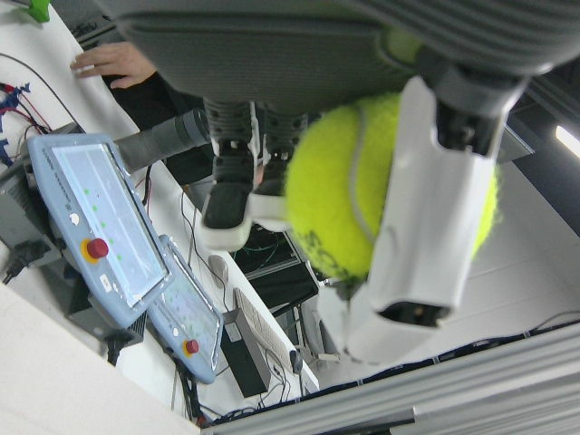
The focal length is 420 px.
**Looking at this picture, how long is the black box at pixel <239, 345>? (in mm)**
I'd guess 225 millimeters.

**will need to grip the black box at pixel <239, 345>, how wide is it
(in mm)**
That'd be about 88 millimeters.

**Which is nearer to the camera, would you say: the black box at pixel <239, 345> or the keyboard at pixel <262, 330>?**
The black box.

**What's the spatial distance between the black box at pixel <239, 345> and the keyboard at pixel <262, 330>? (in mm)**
That's roughly 278 millimeters.

